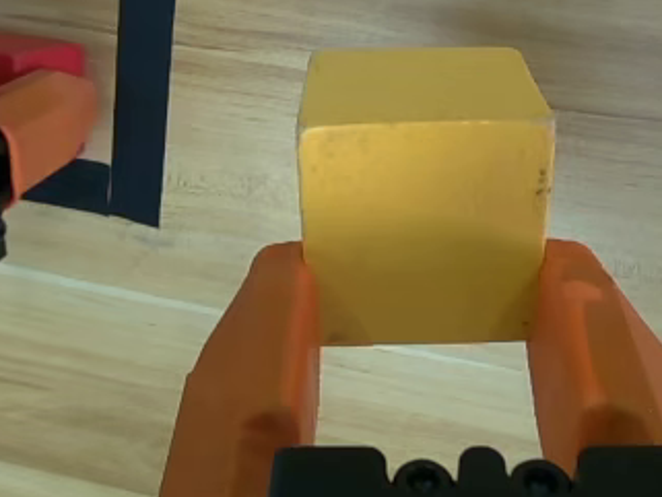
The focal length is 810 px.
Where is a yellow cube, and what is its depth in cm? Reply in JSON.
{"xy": [423, 141], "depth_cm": 12.5}
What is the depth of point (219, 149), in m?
0.28
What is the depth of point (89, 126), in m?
0.27
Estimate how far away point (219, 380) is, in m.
0.11
